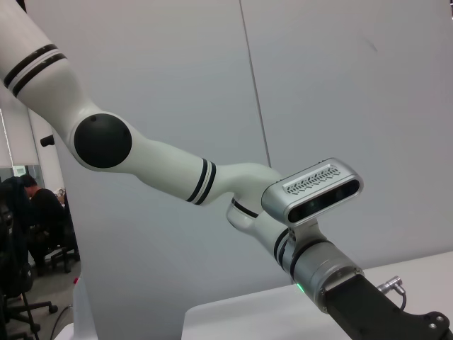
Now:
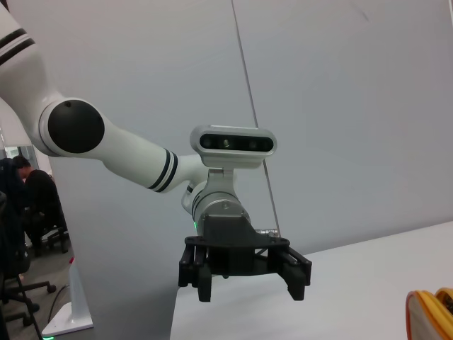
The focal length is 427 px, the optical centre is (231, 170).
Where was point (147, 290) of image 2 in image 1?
[154, 311]
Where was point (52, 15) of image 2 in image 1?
[72, 40]
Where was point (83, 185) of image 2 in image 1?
[96, 205]
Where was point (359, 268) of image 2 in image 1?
hidden
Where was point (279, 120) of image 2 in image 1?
[289, 144]
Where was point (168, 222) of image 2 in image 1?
[178, 242]
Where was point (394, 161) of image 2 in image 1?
[403, 188]
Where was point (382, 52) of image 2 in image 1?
[391, 80]
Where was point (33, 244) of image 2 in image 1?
[36, 264]
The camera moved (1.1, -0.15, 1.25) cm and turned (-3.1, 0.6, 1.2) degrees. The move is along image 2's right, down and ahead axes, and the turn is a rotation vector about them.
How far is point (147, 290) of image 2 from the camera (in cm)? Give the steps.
Match in image 1: (154, 311)
Lens distortion: small
With the camera's turn undone = (154, 311) rotated by (3.1, -0.6, -1.2) degrees = (153, 288)
Disparity in x = 153 − 147 = 6 px, too small to triangulate
Depth ≈ 82.5 cm
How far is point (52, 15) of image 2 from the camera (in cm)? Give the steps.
Match in image 1: (72, 40)
Lens distortion: small
With the camera's turn undone = (72, 40) rotated by (3.1, -0.6, -1.2) degrees = (61, 17)
Disparity in x = 61 − 52 = 9 px, too small to triangulate
Depth ≈ 75.4 cm
